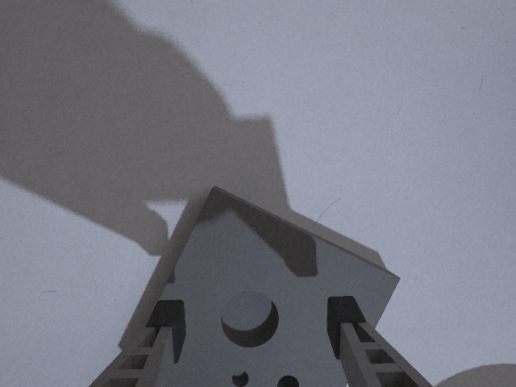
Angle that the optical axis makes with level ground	86°
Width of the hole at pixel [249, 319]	2.3 centimetres
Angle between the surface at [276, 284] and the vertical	90°
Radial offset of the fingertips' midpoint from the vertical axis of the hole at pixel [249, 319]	1.0 centimetres
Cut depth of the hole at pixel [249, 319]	0.8 centimetres
